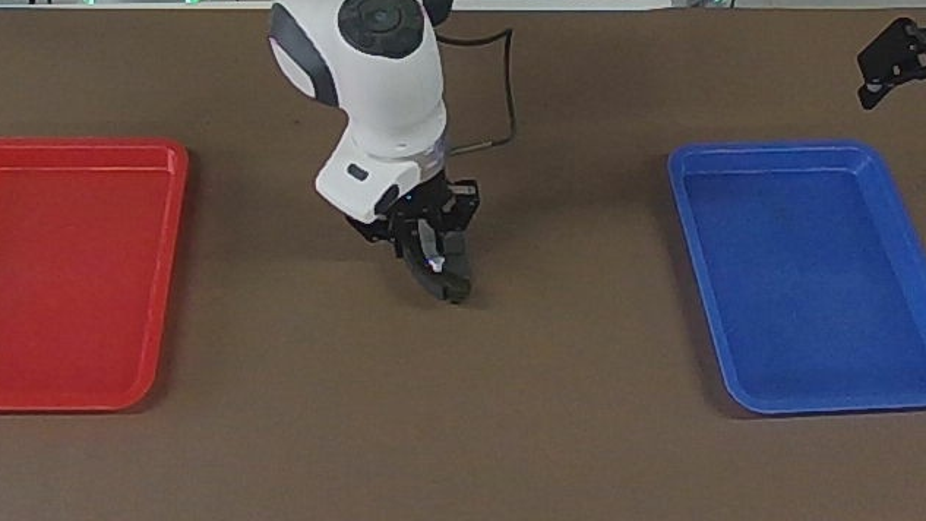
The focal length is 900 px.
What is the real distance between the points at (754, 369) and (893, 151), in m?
0.38
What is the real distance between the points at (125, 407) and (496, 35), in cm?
67.1
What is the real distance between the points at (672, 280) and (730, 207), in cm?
13.0
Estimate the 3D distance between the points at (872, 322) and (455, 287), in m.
0.46
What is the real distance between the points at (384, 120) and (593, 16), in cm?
60.1
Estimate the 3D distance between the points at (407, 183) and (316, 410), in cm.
27.0
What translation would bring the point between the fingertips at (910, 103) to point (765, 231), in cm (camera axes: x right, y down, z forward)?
-4.5, 13.0, 22.1
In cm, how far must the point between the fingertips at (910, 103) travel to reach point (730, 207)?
27.2
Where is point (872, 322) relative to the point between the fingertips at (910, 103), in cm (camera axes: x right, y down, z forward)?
4.5, 22.5, 15.5
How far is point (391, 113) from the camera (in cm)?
73.2
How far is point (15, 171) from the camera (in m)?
1.07
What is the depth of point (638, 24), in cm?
124.0
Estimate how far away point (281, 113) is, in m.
1.14
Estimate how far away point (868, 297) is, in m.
0.99
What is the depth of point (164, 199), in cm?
104.8
